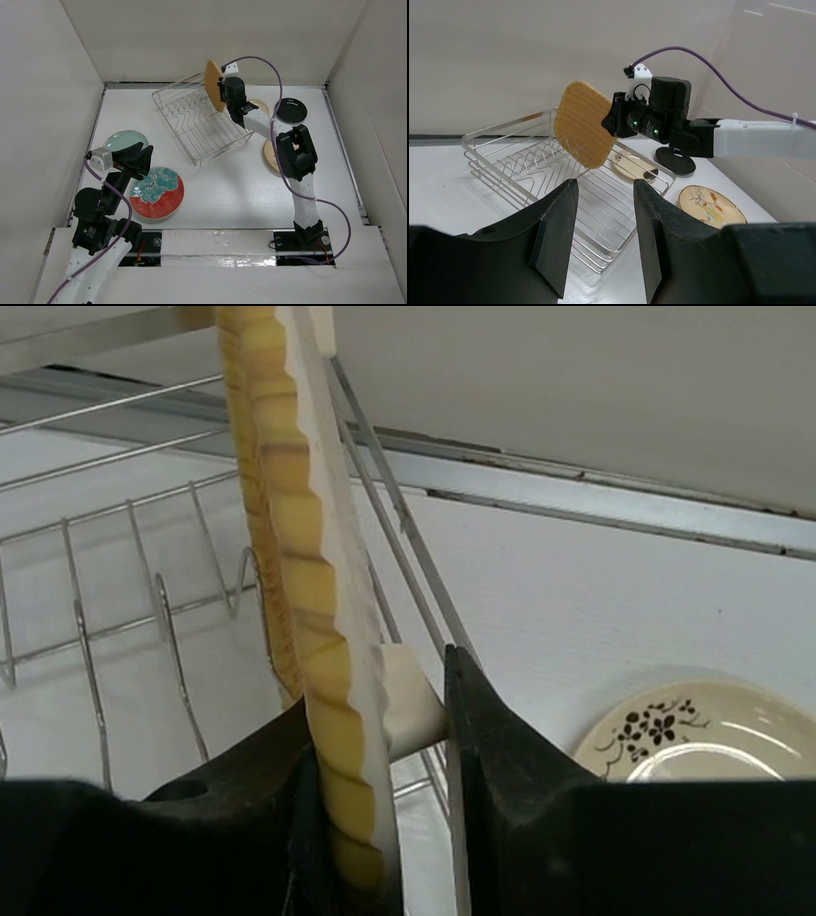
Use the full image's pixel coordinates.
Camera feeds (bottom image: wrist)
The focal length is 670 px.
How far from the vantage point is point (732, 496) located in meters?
0.371

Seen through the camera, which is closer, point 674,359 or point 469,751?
point 469,751

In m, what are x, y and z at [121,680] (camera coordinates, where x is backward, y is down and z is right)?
(-0.306, 0.031, -0.129)

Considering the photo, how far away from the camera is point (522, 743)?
0.299ft

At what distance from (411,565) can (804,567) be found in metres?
0.209

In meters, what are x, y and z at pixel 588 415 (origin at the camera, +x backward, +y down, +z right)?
(-0.346, -0.104, 0.096)

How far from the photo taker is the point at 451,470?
14.39 inches

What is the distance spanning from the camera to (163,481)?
0.350 m

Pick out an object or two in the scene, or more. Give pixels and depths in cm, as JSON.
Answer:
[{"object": "small cream plate", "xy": [723, 734], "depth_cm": 29.8}]

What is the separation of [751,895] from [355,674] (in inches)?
2.48

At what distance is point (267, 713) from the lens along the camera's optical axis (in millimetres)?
302

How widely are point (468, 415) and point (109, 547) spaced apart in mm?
198

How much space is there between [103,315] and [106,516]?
0.341ft

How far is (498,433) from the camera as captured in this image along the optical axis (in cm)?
36.8

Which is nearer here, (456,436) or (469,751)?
(469,751)

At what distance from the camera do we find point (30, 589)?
32.2cm

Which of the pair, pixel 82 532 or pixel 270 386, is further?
pixel 82 532

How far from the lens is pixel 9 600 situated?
319 mm
